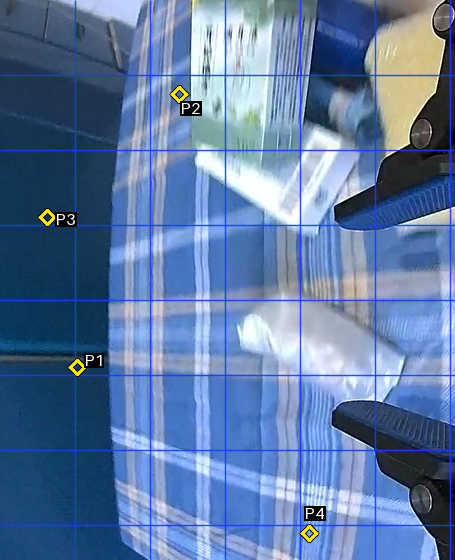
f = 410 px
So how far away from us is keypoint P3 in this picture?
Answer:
57.6 cm
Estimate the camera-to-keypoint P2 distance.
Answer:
30.3 cm
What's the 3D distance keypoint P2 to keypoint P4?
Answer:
31.9 cm
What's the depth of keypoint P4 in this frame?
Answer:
18.2 cm
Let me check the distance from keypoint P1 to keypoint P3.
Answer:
24.2 cm
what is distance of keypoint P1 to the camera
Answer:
48.0 cm
